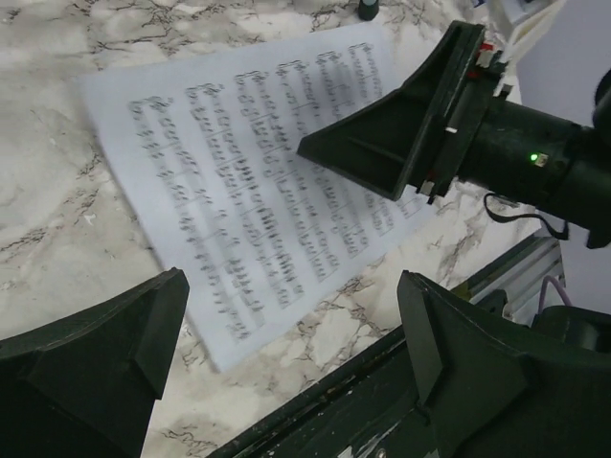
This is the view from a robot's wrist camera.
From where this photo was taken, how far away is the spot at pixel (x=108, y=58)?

22.7cm

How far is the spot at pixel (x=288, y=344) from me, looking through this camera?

29.8cm

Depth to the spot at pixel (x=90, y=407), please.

8.5cm

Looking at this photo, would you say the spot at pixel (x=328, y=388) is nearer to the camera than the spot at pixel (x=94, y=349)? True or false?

false

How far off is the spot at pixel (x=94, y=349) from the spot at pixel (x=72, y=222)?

15.3cm

